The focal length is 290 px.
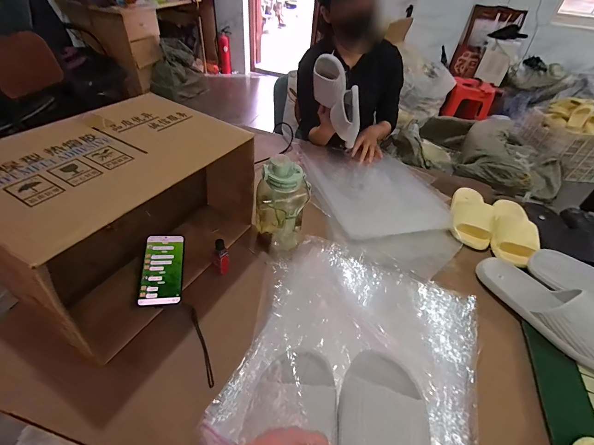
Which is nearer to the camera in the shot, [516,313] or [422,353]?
[422,353]

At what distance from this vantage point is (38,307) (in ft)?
1.545

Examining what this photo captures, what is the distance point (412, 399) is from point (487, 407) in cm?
24.1

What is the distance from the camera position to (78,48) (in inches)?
72.23

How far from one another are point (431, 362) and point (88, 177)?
59.6 cm

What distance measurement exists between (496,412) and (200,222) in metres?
0.667

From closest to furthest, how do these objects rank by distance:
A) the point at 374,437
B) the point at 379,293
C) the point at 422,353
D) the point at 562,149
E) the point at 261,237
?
the point at 374,437, the point at 422,353, the point at 379,293, the point at 261,237, the point at 562,149

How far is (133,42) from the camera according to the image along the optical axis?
2200mm

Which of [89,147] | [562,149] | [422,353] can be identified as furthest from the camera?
[562,149]

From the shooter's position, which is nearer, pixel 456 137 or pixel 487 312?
pixel 487 312

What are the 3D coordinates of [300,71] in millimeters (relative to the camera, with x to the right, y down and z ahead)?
(12, -540, 1035)

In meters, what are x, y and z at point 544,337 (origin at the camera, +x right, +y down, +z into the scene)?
(0.484, 0.225, 0.567)

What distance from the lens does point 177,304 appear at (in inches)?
21.15

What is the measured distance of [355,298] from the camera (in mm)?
557

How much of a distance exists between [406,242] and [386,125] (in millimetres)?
582

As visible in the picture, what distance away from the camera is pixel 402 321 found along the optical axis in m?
0.539

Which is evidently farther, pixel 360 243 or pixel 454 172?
pixel 454 172

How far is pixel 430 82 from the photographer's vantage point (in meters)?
2.163

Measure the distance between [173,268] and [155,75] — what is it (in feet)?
7.886

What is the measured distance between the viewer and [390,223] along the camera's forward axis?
0.763 metres

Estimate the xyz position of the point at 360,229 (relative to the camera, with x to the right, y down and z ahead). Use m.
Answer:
(0.165, 0.018, 0.750)

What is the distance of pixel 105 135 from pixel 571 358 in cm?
92.0

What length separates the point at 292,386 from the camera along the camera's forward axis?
0.346 meters
